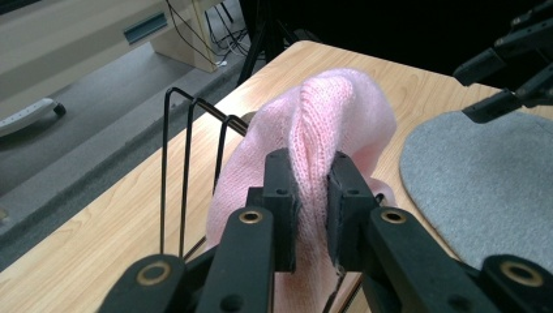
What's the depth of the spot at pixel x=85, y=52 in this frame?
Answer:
1.097 metres.
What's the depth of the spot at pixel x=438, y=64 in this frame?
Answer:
1.154 metres.
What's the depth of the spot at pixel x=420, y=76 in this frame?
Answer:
0.462 metres.
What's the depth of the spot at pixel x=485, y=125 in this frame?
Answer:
0.370 metres.
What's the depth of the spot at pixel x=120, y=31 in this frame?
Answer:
1.167 metres.
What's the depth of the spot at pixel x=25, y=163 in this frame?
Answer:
1.274 metres.
